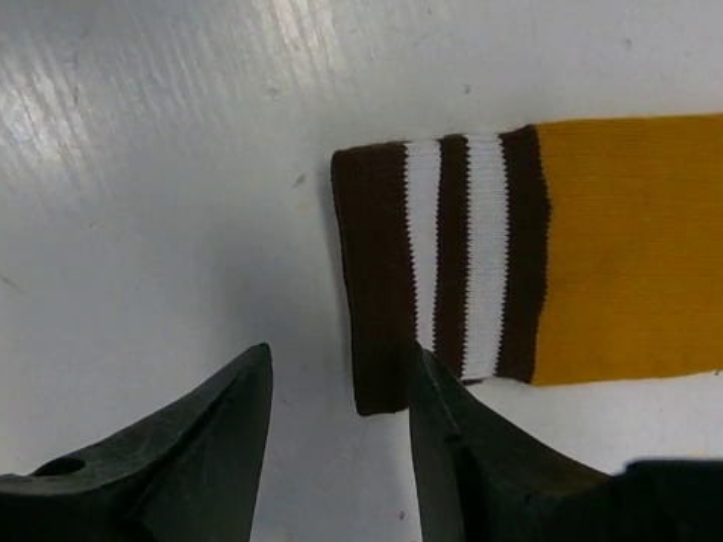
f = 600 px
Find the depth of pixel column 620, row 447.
Around 7.7 inches.
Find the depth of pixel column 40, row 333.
Around 6.0 inches.
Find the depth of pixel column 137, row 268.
Around 6.0 inches.
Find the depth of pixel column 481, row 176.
Around 6.5 inches.
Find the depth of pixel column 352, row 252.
Around 6.2 inches.
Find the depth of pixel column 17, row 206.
Around 5.7 inches.
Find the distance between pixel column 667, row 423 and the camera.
Around 7.8 inches.
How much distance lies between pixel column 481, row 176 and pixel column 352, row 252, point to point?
Around 1.7 inches.
